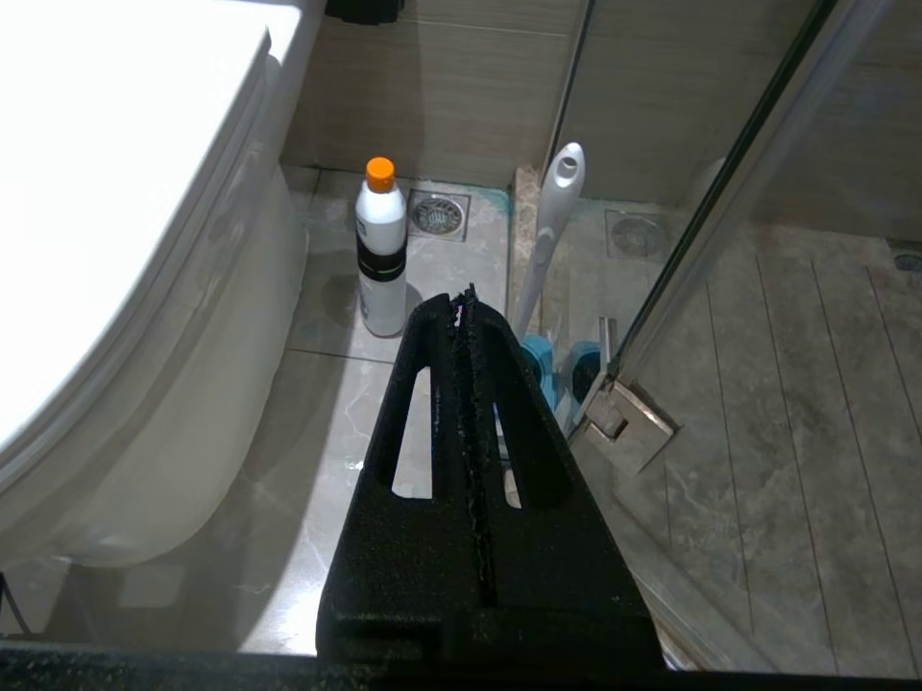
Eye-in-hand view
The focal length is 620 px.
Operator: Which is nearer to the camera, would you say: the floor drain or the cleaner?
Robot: The cleaner.
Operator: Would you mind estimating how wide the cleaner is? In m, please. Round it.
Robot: 0.06 meters.
